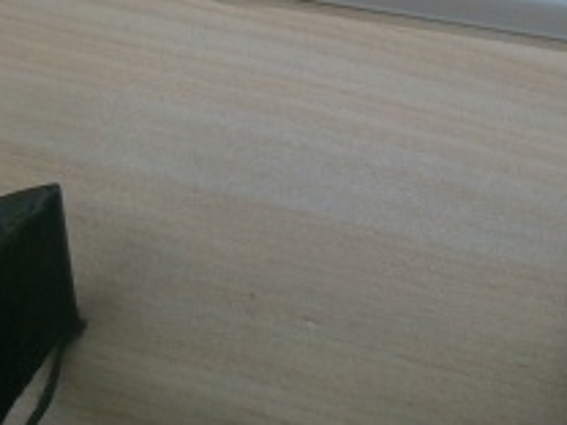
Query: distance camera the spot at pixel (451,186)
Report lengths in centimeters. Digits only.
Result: 10.7
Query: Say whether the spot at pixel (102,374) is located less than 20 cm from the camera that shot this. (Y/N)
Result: Y
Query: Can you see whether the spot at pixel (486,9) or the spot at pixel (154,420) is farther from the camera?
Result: spot at pixel (486,9)
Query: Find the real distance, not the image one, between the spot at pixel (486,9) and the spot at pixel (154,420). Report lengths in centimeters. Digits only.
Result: 9.9
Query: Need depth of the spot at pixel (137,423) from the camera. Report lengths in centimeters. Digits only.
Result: 9.3
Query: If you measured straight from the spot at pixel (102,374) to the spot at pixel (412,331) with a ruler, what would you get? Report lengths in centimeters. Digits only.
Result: 5.0
